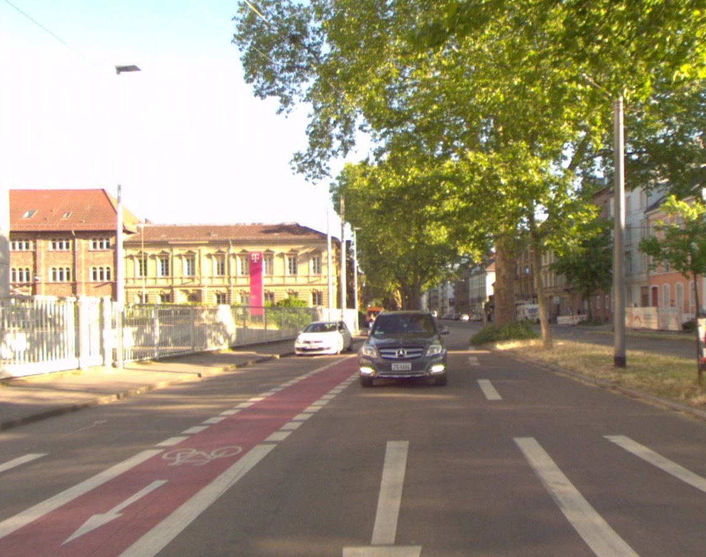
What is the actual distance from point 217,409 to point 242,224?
202ft

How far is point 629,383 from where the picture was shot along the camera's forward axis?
10675 millimetres

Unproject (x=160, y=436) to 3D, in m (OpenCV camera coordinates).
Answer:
(-2.77, 2.33, 8.17)

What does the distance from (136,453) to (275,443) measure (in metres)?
1.75

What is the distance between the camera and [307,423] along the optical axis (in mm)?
8471

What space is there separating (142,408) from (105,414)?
2.27 feet

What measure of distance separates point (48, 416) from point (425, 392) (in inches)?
274

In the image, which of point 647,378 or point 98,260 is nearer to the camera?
point 647,378

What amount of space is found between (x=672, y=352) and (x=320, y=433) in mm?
19487

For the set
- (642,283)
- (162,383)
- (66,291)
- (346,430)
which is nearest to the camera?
(346,430)

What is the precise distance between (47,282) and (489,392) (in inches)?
2616

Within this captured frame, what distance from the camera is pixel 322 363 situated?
19.6 m

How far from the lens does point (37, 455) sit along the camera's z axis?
7362mm

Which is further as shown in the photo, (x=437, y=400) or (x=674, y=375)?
(x=674, y=375)

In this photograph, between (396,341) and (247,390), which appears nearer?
(396,341)

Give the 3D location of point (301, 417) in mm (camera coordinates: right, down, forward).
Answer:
(-799, 2287, 8980)

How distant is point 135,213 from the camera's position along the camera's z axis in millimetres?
75224

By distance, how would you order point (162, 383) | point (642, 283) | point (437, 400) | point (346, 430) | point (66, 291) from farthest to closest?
point (66, 291), point (642, 283), point (162, 383), point (437, 400), point (346, 430)

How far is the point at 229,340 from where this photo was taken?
955 inches

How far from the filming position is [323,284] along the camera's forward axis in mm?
64560

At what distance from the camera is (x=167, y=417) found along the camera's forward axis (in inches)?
385

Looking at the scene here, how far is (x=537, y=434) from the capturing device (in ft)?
23.5

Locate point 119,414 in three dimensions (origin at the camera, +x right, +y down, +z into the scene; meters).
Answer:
(-4.26, 2.54, 10.41)
